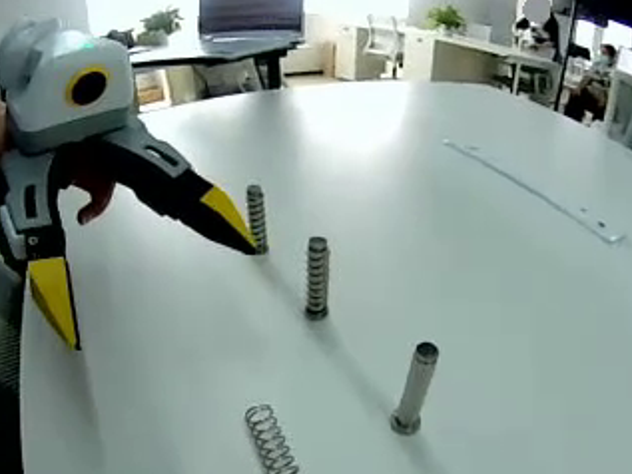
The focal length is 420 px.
The camera is separated from point column 539, row 8 by 130.6 inches.
Measured from the camera, point column 389, row 407 is 8.7 inches away.
In camera coordinates, point column 286, row 467 has a depth of 7.3 inches.
